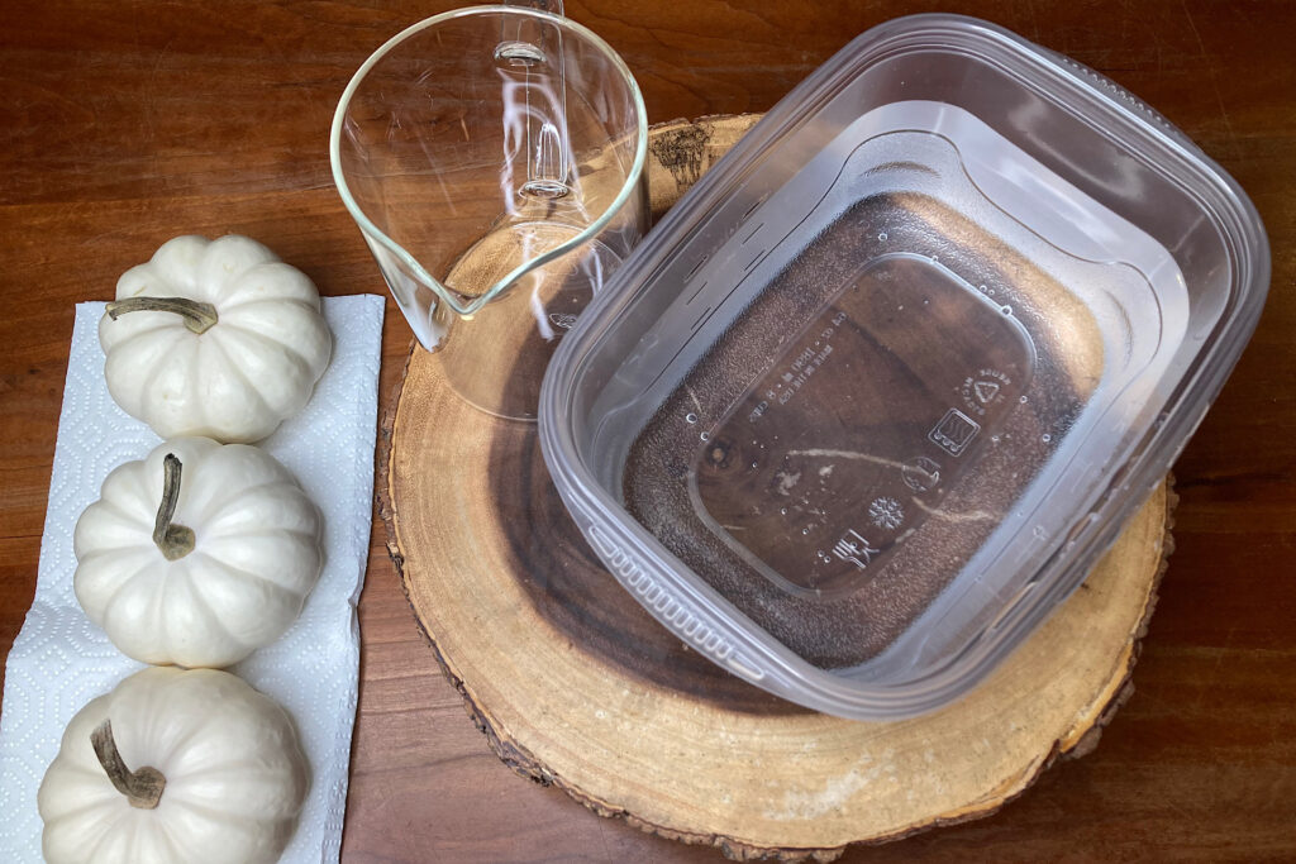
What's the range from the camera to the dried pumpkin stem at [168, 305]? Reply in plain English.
In this image, the depth of the dried pumpkin stem at [168, 305] is roughly 19.9 in.
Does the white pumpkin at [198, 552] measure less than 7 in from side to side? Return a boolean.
True
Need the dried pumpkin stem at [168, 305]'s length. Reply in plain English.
The estimate for the length of the dried pumpkin stem at [168, 305] is 1.4 in.
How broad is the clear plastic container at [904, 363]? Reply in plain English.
The span of the clear plastic container at [904, 363] from edge to edge is 7.2 in.
